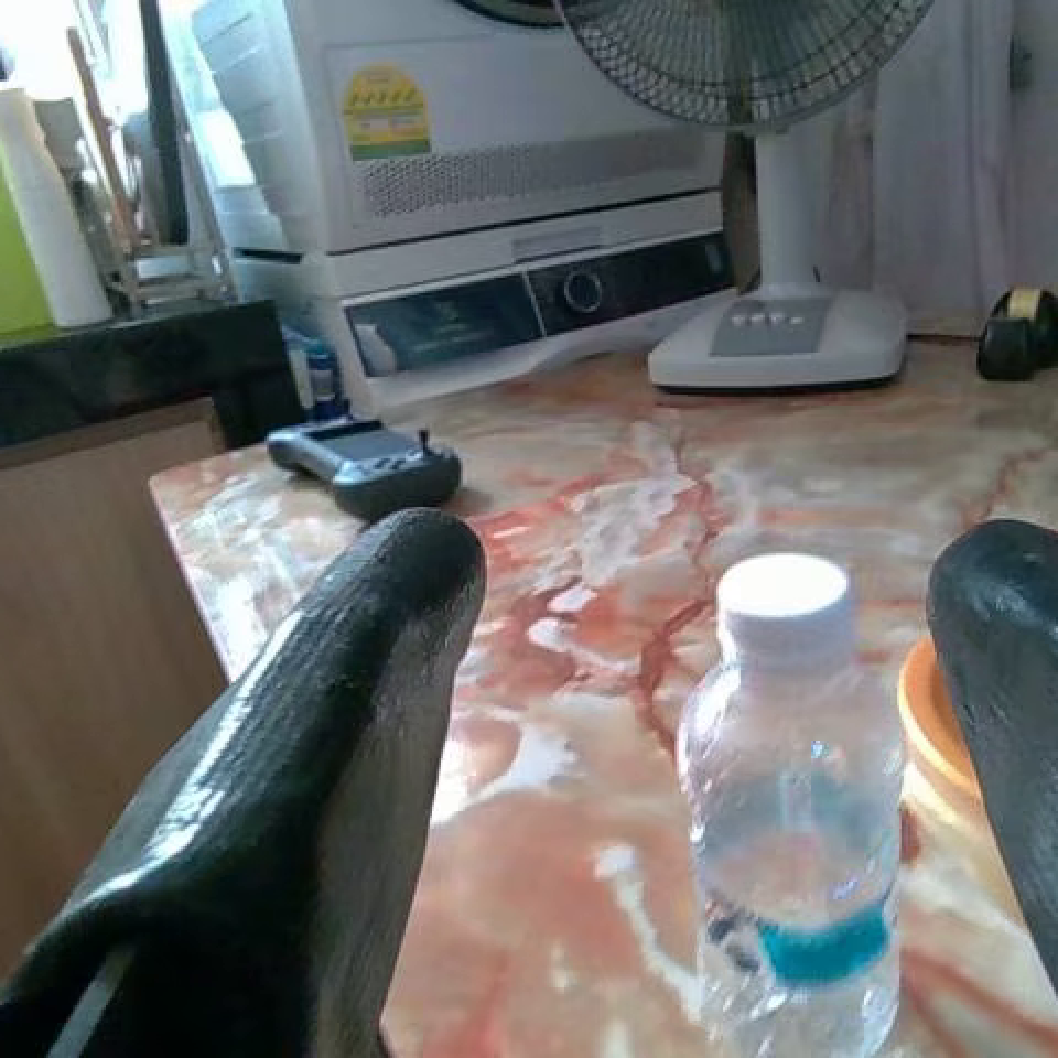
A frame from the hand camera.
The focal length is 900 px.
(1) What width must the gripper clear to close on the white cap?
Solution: Approx. 2.8 cm.
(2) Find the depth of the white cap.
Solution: Approx. 18.7 cm.
